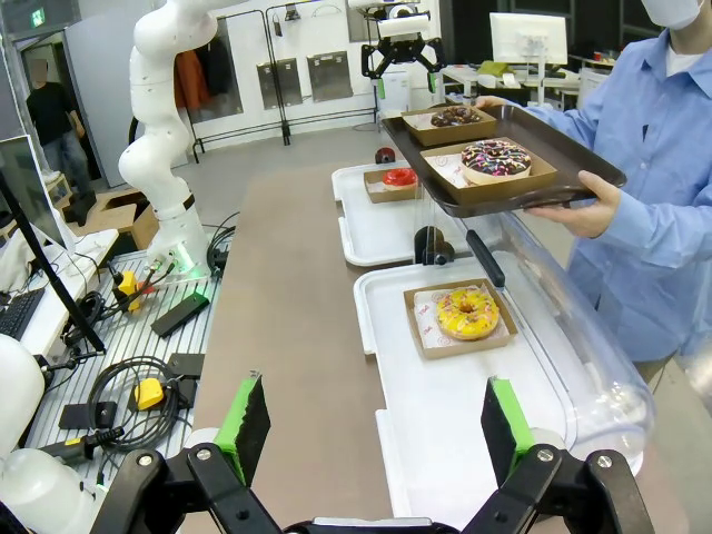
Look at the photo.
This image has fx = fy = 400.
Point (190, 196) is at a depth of 100 centimeters.
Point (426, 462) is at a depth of 43 centimeters.
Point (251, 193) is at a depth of 109 centimeters.
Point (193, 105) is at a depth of 342 centimeters.
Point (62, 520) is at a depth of 33 centimeters.
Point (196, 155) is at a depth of 382 centimeters.
